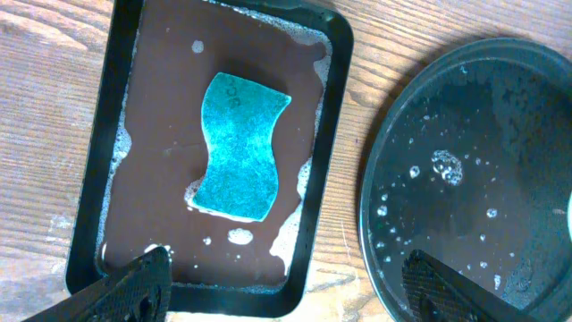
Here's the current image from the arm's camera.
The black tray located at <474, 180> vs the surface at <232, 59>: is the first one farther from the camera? yes
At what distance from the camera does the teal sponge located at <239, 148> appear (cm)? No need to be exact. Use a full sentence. The z-distance from the camera to the teal sponge located at <239, 148> is 25 cm.
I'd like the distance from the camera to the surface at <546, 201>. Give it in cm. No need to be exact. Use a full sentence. As far as I can tell, the surface at <546, 201> is 36 cm from the camera.
